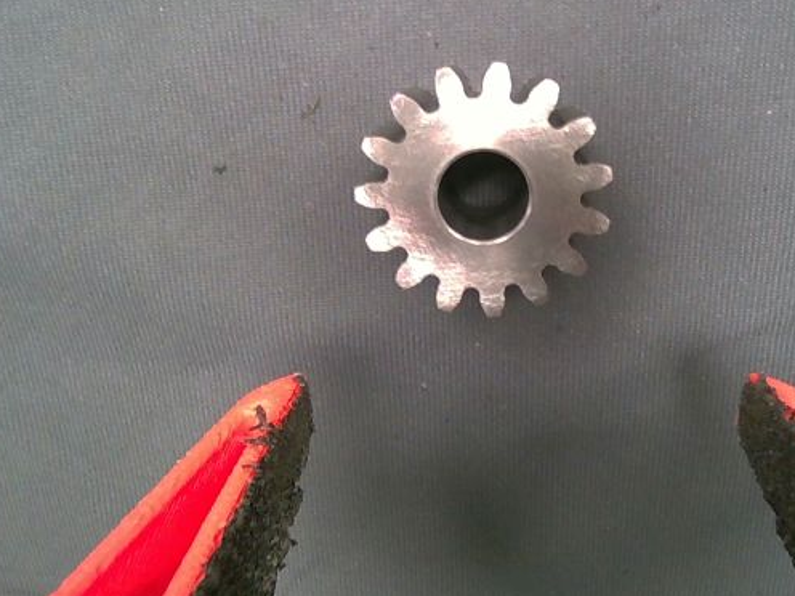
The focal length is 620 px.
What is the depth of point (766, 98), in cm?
11.6
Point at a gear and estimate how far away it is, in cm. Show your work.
Location: (488, 125)
Edge pixels: (449, 69), (510, 284)
Span in the image = sqrt((510 - 449)^2 + (284 - 69)^2) = 223 px
Actual span: about 3.6 cm
Depth = focal length * actual span / span in the image = 620 * 3.6 / 223 = 10.0 cm
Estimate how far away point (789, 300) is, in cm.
12.8
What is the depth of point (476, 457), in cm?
14.1
